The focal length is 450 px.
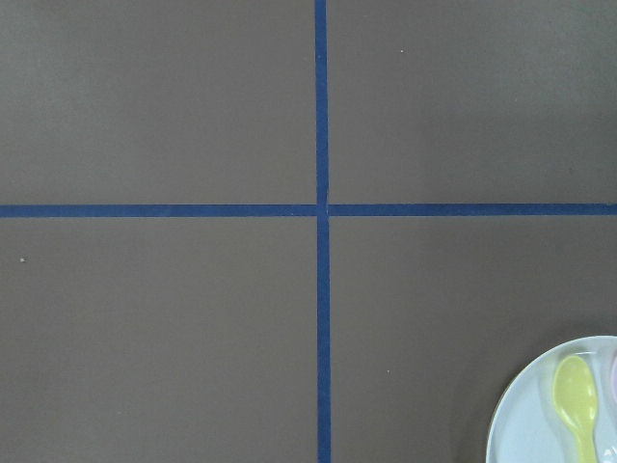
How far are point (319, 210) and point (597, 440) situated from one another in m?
0.274

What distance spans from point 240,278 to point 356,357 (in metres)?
0.110

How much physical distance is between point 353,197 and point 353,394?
15.5cm

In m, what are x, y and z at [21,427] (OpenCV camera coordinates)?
(-0.216, 0.146, 0.334)

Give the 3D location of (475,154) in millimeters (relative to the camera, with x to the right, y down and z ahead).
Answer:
(140, -66, 374)

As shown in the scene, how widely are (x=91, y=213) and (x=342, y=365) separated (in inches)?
9.19

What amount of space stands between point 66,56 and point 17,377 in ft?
0.865

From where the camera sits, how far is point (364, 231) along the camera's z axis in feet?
1.190

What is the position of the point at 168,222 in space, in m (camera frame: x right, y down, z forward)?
(-0.113, -0.009, 0.360)

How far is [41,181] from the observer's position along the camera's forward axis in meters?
0.362

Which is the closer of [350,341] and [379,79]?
[350,341]

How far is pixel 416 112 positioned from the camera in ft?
1.242

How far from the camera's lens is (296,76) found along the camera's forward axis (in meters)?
0.381

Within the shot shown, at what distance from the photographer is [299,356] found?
0.347 meters

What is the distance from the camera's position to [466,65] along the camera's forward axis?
386 millimetres

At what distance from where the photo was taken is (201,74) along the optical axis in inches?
14.92

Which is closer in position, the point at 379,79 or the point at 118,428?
the point at 118,428

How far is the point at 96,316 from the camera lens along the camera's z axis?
0.348 metres

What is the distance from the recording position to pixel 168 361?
1.129ft

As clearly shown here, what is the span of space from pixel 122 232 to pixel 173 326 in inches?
3.35
